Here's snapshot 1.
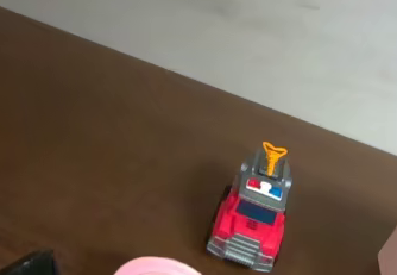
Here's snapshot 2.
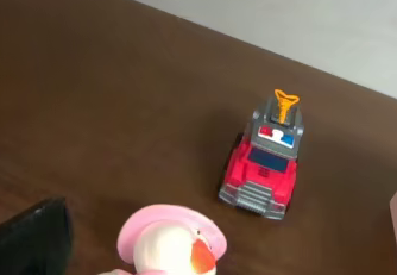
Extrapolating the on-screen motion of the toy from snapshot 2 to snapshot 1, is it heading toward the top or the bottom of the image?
The bottom
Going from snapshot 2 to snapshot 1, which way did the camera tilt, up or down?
Up
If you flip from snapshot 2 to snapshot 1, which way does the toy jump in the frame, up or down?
Down
